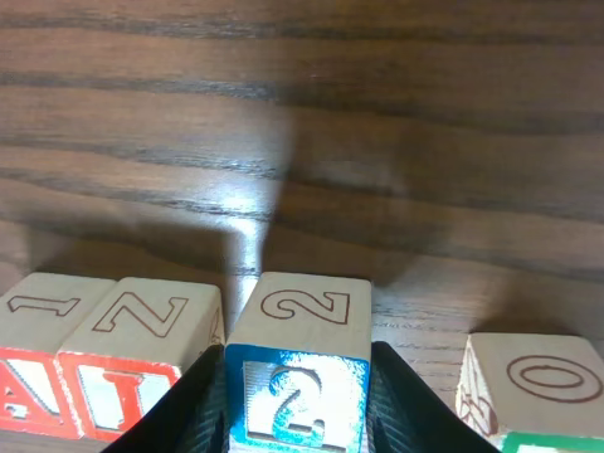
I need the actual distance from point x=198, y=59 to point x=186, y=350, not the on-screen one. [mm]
64 millimetres
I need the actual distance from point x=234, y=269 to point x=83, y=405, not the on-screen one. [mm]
49 millimetres
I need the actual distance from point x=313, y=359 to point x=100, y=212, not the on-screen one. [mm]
69 millimetres
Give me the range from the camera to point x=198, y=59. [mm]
87 millimetres
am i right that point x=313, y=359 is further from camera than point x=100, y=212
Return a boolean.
False
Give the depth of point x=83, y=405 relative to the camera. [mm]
97 millimetres
